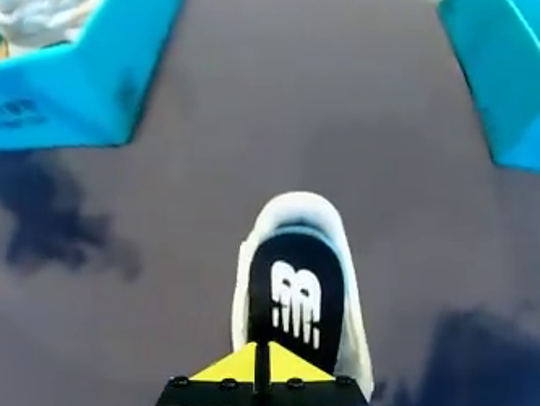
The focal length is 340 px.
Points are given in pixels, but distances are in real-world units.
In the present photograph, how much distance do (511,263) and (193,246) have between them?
321 millimetres

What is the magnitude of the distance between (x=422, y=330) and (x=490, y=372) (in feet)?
0.30

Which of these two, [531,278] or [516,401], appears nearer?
[516,401]

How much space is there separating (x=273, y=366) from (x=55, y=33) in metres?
0.51

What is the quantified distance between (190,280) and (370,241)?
164 millimetres

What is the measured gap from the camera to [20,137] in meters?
0.32

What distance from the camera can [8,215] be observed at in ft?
1.02

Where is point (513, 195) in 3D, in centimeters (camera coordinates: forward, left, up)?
(31.7, -27.7, 1.2)

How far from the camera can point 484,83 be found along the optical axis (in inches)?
13.42

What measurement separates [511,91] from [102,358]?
0.48 metres

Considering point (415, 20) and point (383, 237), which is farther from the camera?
point (415, 20)

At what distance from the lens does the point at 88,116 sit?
0.29m

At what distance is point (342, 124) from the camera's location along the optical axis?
349 millimetres

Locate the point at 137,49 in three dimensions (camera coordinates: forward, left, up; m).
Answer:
(0.325, 0.143, 0.168)

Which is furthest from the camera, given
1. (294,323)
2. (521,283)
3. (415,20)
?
(415,20)

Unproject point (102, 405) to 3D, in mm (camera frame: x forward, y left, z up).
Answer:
(238, 149, -178)

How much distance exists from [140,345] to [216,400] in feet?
0.74

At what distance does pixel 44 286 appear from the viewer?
0.918 ft

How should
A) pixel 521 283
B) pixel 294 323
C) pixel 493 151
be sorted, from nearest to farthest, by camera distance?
pixel 294 323
pixel 521 283
pixel 493 151

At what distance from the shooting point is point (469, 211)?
1.016 ft

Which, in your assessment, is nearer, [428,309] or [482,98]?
[428,309]

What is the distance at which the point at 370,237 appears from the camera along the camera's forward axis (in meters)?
0.30

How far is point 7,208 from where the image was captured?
313 millimetres
